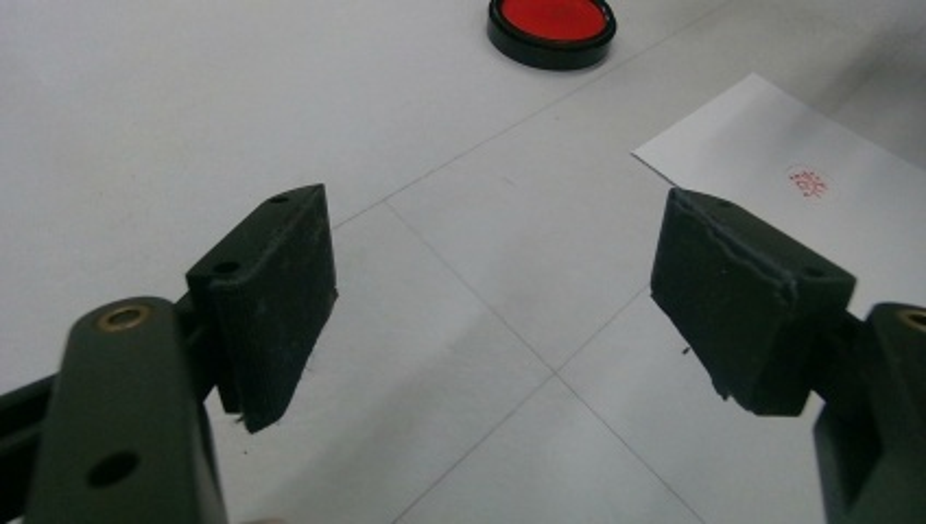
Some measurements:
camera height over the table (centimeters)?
The camera is at 13.8 centimeters.

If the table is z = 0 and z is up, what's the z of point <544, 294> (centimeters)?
It's 0.0 centimeters up.

